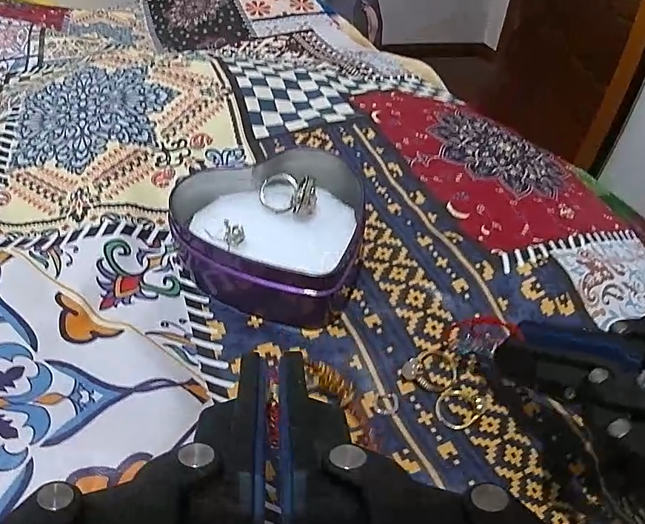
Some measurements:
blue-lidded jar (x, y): can't see any blue-lidded jar
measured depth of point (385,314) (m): 0.212
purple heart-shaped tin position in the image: (274,286)
